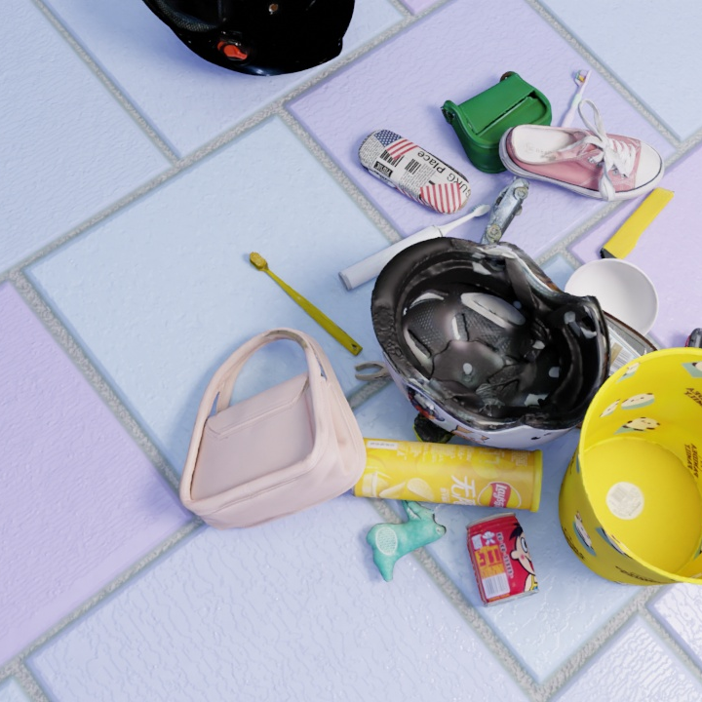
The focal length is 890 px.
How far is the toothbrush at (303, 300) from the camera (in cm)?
111.8
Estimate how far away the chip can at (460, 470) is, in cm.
102.2
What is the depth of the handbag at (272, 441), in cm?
101.4
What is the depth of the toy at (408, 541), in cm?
103.1
